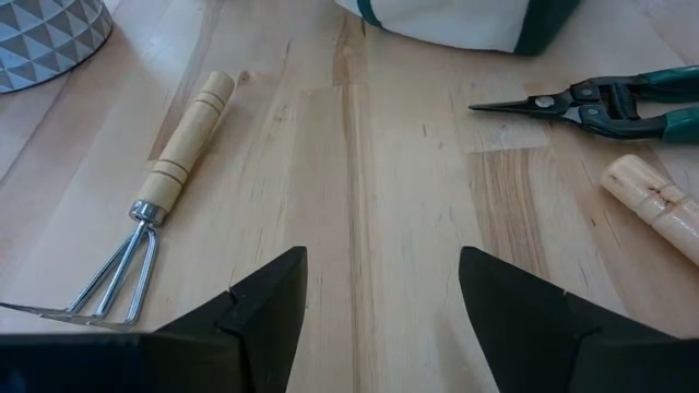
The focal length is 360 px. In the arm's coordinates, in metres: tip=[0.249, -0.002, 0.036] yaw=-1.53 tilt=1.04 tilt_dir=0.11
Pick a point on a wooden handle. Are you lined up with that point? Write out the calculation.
Wooden handle: at (661, 203)
Where the gripper would land, going straight down: (390, 310)
Error right in the picture ~ 0.108 m
Error up in the picture ~ 0.031 m
Picture right, in the arm's axes = (cos(yaw), sin(yaw)) = (cos(-1.53), sin(-1.53)) = (0.041, -0.999)
Picture up, in the arm's axes = (-sin(yaw), cos(yaw)) = (0.999, 0.041)
Move = error right * picture right + error up * picture up = 0.108 * (0.041, -0.999) + 0.031 * (0.999, 0.041) = (0.035, -0.107) m
New position = tip + move = (0.249, -0.002) + (0.035, -0.107) = (0.284, -0.109) m
Distance to move = sqrt(0.035**2 + (-0.107)**2) = 0.113 m
Lined up (within 0.02 m)? 0.113 >= 0.02, so no
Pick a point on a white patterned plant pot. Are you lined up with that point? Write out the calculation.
White patterned plant pot: at (55, 31)
Where the gripper would land, going straight down: (390, 310)
Error right in the picture ~ -0.228 m
Error up in the picture ~ 0.203 m
Picture right, in the arm's axes = (cos(yaw), sin(yaw)) = (cos(-1.53), sin(-1.53)) = (0.041, -0.999)
Picture up, in the arm's axes = (-sin(yaw), cos(yaw)) = (0.999, 0.041)
Move = error right * picture right + error up * picture up = -0.228 * (0.041, -0.999) + 0.203 * (0.999, 0.041) = (0.193, 0.236) m
New position = tip + move = (0.249, -0.002) + (0.193, 0.236) = (0.442, 0.234) m
Distance to move = sqrt(0.193**2 + 0.236**2) = 0.305 m
Lined up (within 0.02 m)? 0.305 >= 0.02, so no
